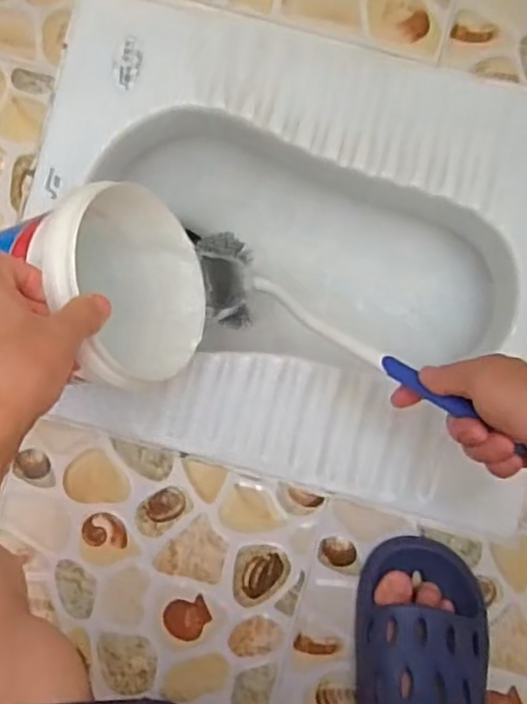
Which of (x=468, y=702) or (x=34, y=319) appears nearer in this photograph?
(x=34, y=319)

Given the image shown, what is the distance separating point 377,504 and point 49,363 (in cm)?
37.2

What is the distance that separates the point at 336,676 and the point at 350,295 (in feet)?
1.272

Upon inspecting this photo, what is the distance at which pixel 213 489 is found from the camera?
635 mm

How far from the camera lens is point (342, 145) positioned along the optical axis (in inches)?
25.80

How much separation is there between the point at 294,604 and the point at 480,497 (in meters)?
0.199

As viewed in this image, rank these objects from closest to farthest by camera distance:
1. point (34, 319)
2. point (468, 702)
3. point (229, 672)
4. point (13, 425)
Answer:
point (13, 425), point (34, 319), point (468, 702), point (229, 672)

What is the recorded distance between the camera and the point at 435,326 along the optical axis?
2.458 feet

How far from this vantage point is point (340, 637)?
2.038 feet

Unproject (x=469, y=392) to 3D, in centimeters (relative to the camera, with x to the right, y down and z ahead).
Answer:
(14.3, 2.8, 47.6)

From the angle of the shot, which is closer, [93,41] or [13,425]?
[13,425]

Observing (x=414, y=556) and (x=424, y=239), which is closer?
(x=414, y=556)

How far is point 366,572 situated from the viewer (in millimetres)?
616

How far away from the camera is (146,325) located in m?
0.559

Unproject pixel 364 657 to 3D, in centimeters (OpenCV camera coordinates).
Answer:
(8.7, 26.5, 58.9)

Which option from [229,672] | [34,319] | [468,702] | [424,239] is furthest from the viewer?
[424,239]

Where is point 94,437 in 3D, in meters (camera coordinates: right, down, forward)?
(-0.161, 0.081, 0.635)

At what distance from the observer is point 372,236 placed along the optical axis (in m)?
0.749

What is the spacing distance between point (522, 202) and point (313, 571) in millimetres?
400

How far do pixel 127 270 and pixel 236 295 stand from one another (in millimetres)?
118

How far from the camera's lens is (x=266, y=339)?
77.6 cm

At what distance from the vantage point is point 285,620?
0.627m

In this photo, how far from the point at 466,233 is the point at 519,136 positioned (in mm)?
102
